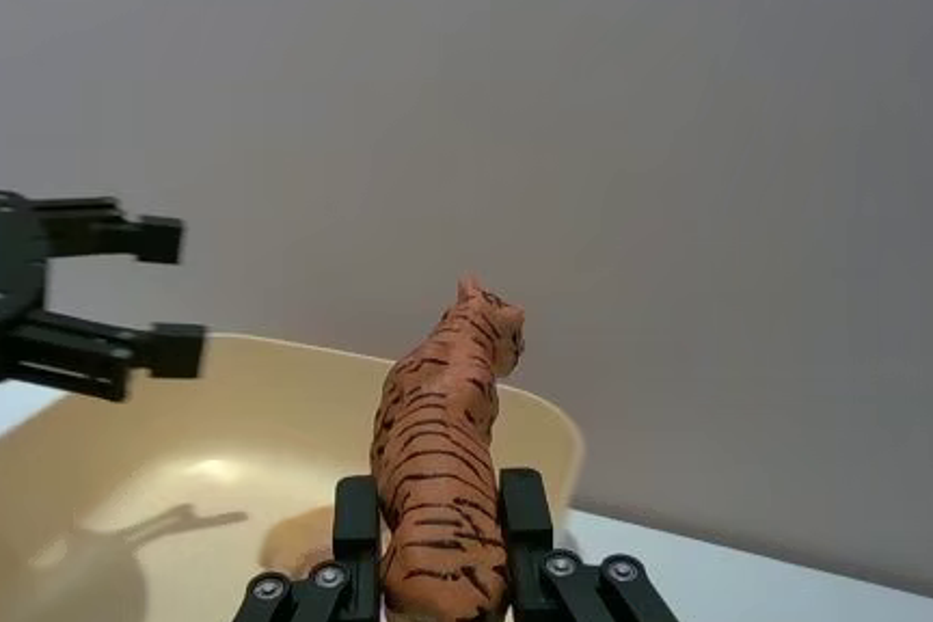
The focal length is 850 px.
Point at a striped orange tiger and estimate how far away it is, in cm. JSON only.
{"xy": [443, 430], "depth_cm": 16.9}
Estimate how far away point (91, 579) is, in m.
0.41
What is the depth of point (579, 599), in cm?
14.4
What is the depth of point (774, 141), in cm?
35.8
